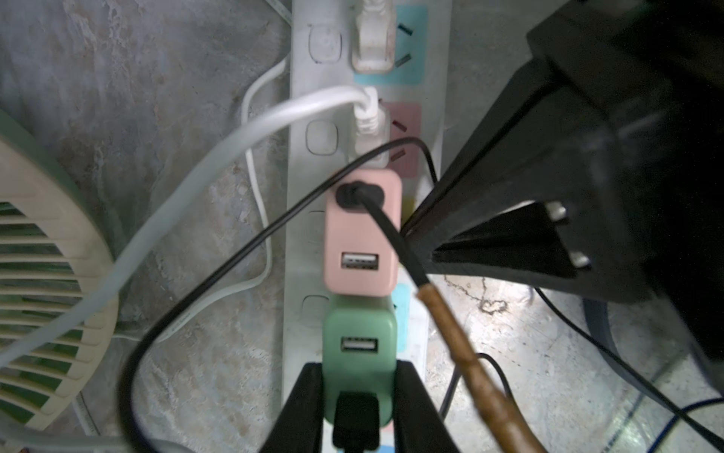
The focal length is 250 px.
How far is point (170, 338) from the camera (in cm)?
17.2
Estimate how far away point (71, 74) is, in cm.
16.3
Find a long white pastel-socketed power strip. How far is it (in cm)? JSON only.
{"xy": [411, 88], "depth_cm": 12.4}
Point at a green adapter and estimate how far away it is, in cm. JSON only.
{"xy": [360, 323], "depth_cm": 7.6}
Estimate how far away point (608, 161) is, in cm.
5.6
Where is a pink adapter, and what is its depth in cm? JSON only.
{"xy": [360, 257], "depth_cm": 8.4}
